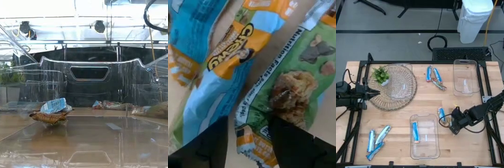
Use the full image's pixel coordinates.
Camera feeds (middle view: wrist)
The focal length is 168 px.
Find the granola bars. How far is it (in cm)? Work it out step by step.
Location: (274, 88)
Endpoints: (282, 49), (329, 85)
Size in the image = √((329 − 282)² + (85 − 49)²) = 59 px
Actual size ≈ 3.1 cm
Distance = focal length × actual size / size in the image = 168 × 3.1 / 59 = 8.8 cm
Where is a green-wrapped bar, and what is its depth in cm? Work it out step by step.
Location: (289, 88)
Endpoints: (282, 49), (329, 85)
Size in the image = √((329 − 282)² + (85 − 49)²) = 59 px
Actual size ≈ 3.1 cm
Distance = focal length × actual size / size in the image = 168 × 3.1 / 59 = 8.8 cm
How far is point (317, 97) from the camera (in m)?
0.089
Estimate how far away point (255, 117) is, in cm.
9.5
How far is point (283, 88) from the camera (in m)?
0.088
